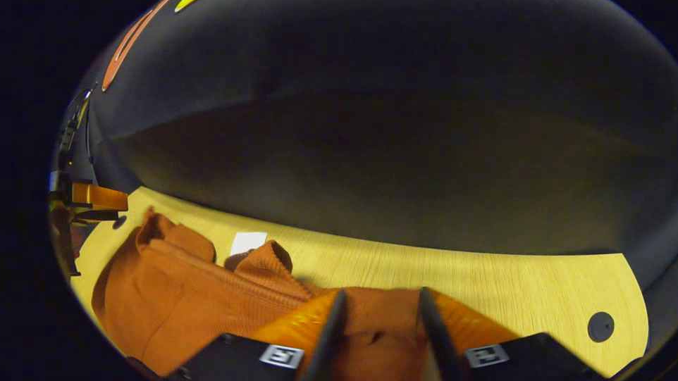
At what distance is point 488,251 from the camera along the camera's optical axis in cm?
22.7

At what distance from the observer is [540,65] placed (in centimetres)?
8.1

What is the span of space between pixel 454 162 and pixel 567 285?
244mm

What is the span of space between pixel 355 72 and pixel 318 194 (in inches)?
5.85

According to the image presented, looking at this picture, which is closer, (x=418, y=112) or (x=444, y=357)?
(x=444, y=357)

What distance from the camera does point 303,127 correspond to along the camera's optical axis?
7.35 inches

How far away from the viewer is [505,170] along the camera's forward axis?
5.99 inches

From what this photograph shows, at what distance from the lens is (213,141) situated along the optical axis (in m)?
0.231

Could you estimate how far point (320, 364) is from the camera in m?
0.066

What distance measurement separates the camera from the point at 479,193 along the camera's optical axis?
177mm

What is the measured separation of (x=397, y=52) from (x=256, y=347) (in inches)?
7.55

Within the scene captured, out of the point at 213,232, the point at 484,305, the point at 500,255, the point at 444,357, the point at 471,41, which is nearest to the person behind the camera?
the point at 444,357

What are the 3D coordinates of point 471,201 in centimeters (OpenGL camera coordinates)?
(12.5, -1.1, -18.7)

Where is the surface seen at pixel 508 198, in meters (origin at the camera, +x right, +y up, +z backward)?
(0.158, -0.007, -0.169)

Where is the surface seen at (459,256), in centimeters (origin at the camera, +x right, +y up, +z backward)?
(14.3, -9.1, -23.3)

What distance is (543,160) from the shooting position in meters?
0.130

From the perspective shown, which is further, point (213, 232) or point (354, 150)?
point (213, 232)

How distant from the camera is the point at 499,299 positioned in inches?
6.57

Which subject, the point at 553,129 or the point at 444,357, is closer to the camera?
the point at 444,357

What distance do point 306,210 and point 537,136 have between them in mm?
256

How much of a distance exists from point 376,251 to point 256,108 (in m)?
0.220

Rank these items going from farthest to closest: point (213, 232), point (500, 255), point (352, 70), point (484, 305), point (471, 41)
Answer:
point (213, 232)
point (500, 255)
point (484, 305)
point (352, 70)
point (471, 41)

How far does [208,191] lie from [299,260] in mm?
200
